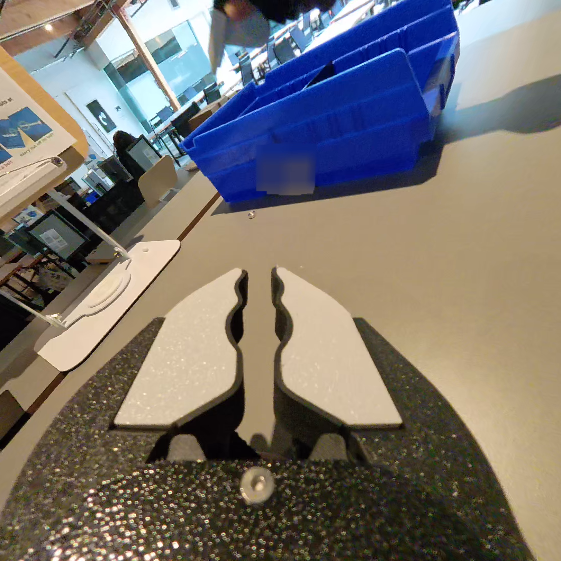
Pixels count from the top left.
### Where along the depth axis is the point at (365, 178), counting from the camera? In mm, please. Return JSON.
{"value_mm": 322}

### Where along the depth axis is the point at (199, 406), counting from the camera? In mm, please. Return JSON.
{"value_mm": 64}

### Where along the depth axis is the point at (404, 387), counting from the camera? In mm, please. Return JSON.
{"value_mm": 75}

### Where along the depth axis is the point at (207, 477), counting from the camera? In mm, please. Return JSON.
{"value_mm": 48}

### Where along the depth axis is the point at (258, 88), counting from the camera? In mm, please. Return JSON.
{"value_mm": 491}

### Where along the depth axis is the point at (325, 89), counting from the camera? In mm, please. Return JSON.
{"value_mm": 260}

